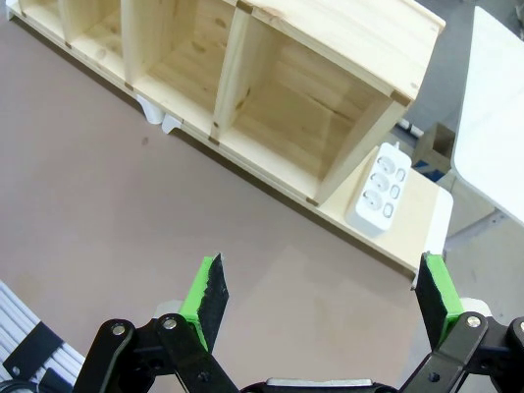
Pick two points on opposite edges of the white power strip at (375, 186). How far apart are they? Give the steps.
Actual size ~ 7.6 cm
Edge pixels: (362, 180), (400, 198)
Size in pixels = sqrt((400 - 362)**2 + (198 - 180)**2) = 42 px
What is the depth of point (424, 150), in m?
2.082
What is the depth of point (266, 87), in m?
0.653
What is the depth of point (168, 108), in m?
0.560
